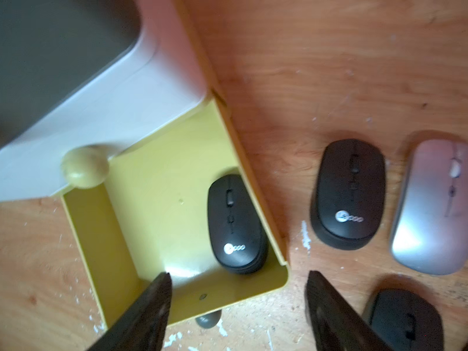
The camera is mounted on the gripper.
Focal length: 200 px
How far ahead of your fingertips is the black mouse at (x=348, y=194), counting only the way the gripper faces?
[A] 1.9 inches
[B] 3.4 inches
B
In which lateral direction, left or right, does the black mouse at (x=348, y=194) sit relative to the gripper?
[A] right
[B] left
A
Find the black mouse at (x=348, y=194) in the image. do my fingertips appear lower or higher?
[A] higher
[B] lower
B
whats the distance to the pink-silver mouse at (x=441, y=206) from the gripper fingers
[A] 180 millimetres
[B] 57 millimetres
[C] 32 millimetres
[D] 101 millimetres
A
